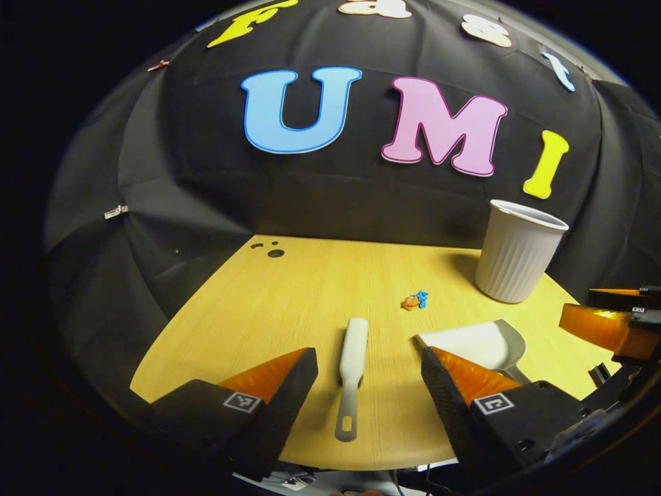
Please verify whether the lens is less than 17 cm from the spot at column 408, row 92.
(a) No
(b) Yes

(a) No

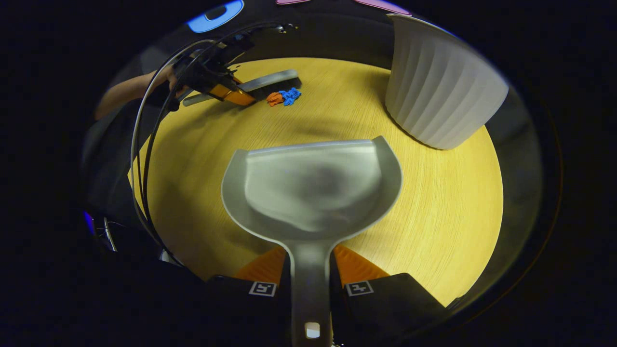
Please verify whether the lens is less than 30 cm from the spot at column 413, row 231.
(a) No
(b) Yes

(b) Yes

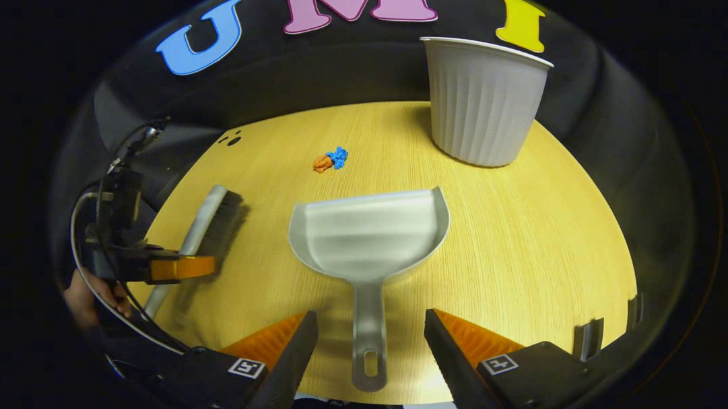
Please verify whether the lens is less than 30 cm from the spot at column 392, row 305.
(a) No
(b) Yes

(b) Yes

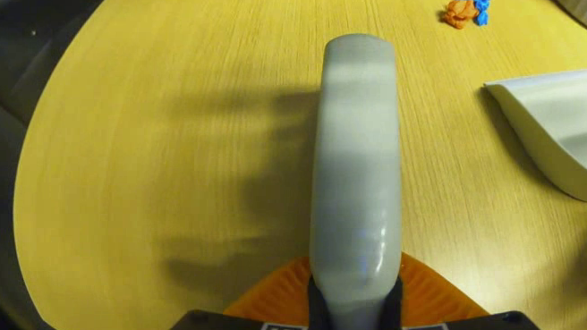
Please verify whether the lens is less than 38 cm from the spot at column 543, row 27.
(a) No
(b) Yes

(b) Yes

